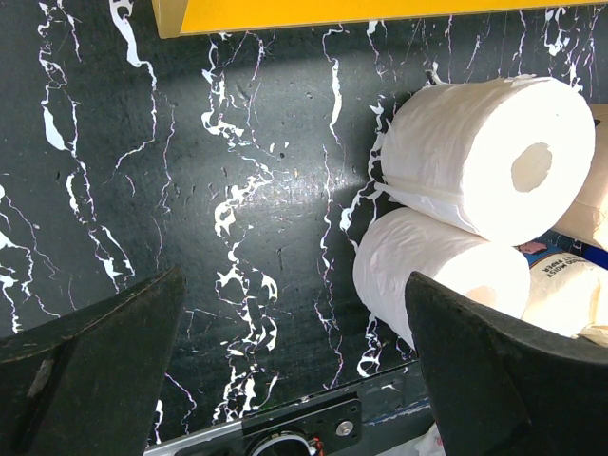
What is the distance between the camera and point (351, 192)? 32.0 cm
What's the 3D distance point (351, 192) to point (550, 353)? 26.1 cm
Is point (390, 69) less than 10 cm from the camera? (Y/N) N
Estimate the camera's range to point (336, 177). 31.1 cm
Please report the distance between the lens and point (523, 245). 32.5 cm
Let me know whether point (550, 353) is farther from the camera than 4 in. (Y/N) N
